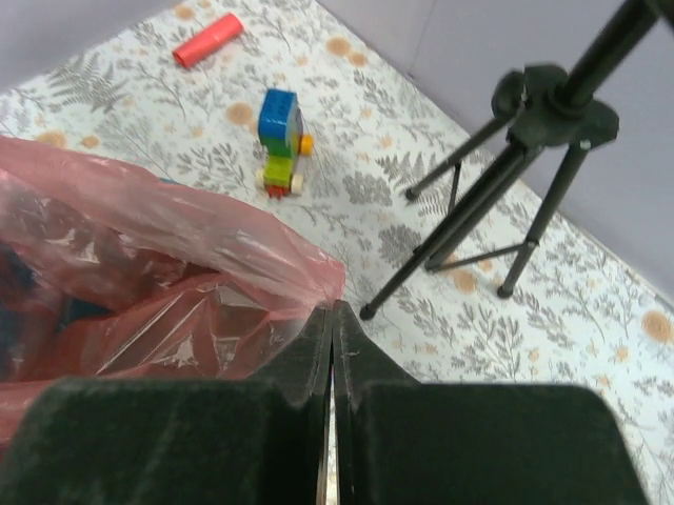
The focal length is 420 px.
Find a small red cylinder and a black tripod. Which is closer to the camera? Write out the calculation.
Small red cylinder: pixel (207, 40), depth ≈ 62.7 cm
Black tripod: pixel (527, 158), depth ≈ 26.2 cm
Compare the depths: 26.2 < 62.7
Closer to the camera: black tripod
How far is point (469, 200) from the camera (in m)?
0.305
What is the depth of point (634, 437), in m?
0.482
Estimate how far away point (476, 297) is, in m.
0.530
